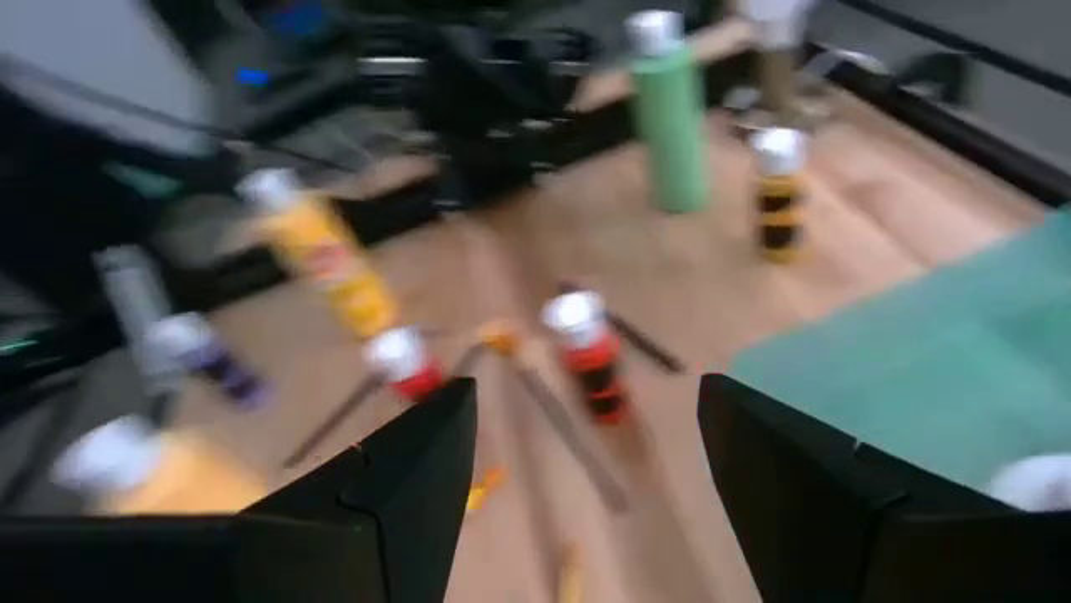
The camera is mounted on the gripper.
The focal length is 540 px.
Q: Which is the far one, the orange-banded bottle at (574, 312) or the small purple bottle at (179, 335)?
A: small purple bottle
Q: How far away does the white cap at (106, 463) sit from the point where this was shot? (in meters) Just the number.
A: 0.254
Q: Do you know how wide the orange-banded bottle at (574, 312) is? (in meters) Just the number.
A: 0.033
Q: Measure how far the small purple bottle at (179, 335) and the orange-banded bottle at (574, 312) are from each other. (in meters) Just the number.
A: 0.334
